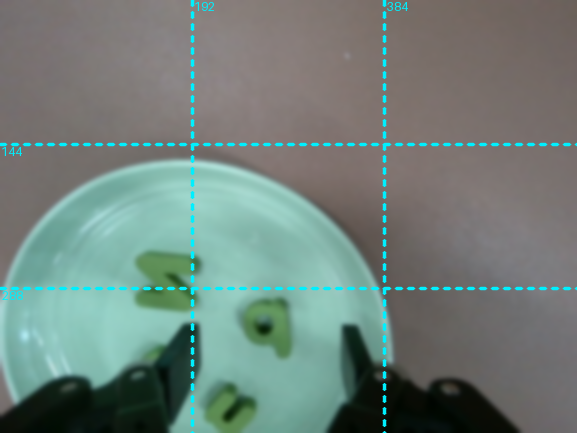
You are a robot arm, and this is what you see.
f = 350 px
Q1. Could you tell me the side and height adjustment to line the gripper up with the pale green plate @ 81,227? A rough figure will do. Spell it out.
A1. Ninety-seven millimetres left, fifty-eight millimetres up.

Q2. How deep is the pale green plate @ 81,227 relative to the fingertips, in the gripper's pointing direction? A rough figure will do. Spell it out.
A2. Eighteen millimetres.

